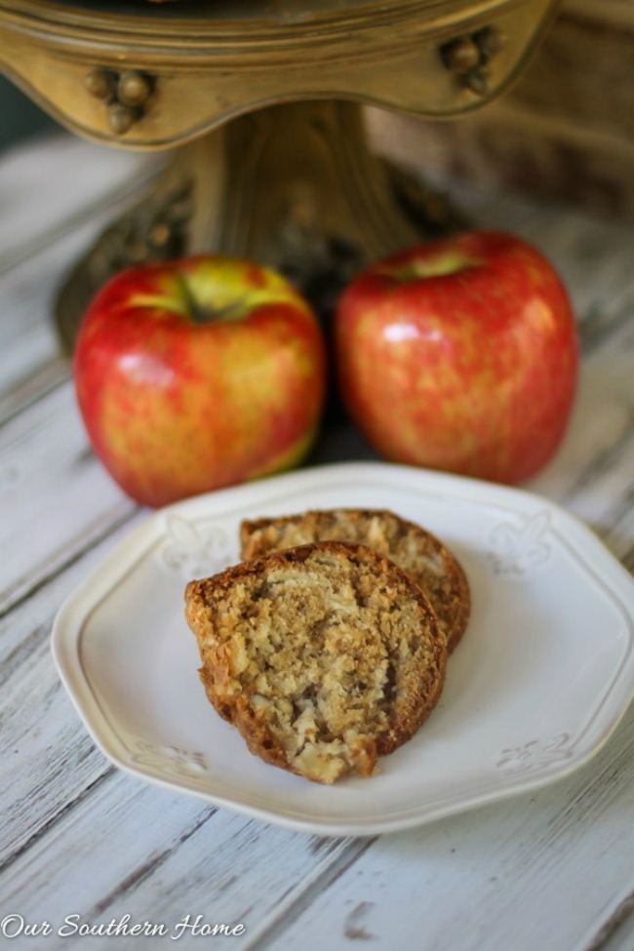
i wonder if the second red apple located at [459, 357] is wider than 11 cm No
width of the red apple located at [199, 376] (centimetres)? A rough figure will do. 8 cm, roughly.
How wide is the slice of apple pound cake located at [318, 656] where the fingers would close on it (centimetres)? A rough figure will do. Probably around 8 cm.
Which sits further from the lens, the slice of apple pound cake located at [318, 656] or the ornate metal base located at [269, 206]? It would be the ornate metal base.
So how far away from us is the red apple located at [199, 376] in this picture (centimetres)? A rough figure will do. The camera is 53 cm from the red apple located at [199, 376].
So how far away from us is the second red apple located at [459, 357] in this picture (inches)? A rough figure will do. That's 21 in.
